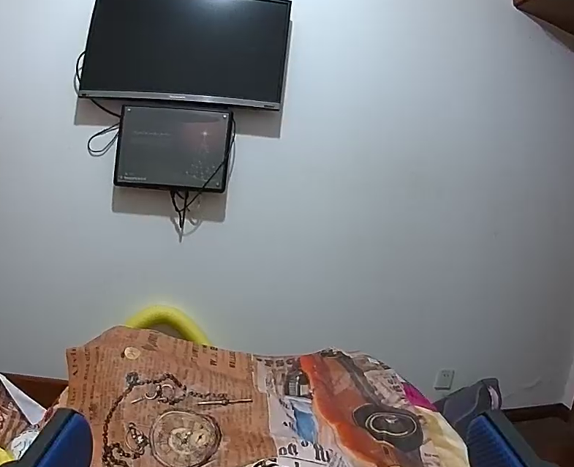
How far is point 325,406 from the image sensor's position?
0.92m

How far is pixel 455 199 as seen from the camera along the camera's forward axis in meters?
1.80

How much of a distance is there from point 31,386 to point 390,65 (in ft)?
5.51

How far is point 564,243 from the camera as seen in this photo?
6.378 feet

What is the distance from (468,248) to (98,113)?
1591 millimetres

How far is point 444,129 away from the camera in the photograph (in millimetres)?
1770

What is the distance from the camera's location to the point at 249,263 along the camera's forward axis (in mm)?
1670

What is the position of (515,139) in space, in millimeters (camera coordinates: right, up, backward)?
(1036, 453, -1840)

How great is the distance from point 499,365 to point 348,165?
3.983 ft

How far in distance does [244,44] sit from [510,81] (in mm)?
1211

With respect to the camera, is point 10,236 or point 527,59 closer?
point 10,236

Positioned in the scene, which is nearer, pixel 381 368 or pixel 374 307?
pixel 381 368

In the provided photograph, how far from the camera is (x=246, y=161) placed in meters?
1.64

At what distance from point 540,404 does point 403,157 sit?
5.068 feet

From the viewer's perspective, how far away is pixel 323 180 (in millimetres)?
1694

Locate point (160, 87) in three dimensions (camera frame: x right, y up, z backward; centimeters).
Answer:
(-43.7, 52.0, -148.0)

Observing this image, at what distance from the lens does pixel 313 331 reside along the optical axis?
1.74 meters

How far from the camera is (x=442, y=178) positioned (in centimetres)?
178.3

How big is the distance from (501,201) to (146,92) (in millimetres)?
1527

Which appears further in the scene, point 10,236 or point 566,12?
point 566,12

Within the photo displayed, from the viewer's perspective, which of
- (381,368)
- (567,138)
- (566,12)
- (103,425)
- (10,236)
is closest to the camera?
(103,425)

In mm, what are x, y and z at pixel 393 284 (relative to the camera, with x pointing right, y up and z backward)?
(435, -201, -1785)

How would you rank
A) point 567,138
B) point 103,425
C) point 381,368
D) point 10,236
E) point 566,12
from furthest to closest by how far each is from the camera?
point 567,138
point 566,12
point 10,236
point 381,368
point 103,425
